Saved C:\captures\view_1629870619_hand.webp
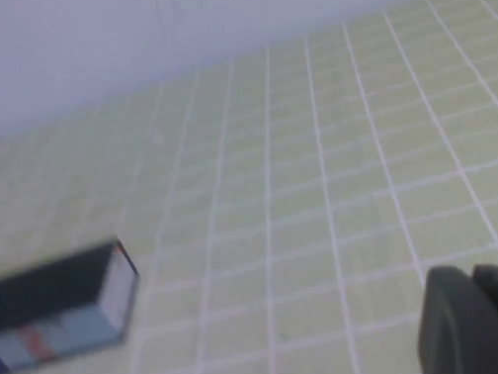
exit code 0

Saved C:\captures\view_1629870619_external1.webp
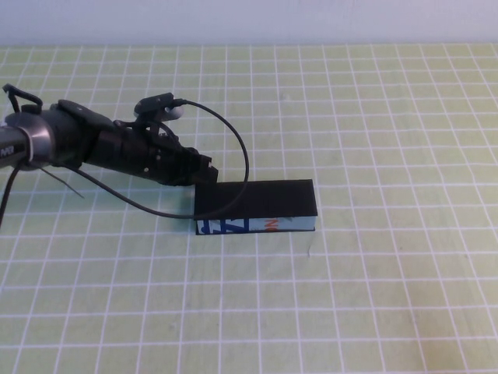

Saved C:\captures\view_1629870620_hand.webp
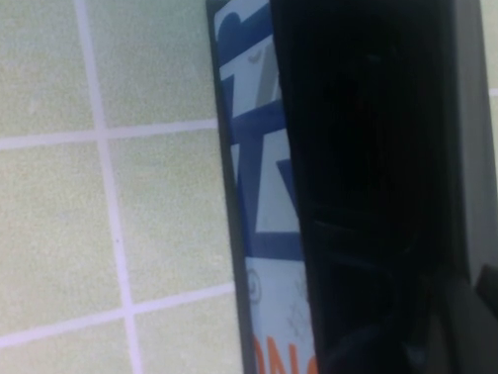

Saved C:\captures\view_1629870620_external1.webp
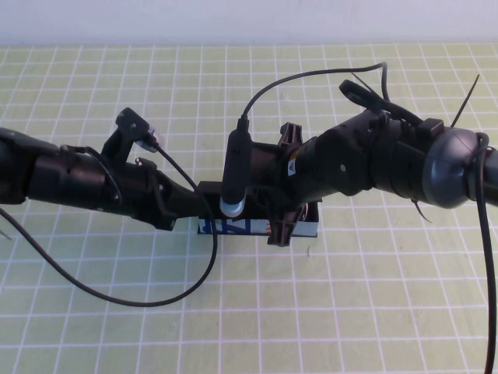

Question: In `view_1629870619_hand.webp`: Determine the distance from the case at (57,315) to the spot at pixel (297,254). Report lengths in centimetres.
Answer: 17.5 cm.

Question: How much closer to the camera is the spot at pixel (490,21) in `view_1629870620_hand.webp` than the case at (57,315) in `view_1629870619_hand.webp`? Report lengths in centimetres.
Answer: 19.2 cm.

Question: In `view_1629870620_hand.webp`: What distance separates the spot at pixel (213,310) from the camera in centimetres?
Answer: 17.3 cm.

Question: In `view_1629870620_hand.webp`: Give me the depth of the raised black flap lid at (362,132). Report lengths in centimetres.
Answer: 15.6 cm.

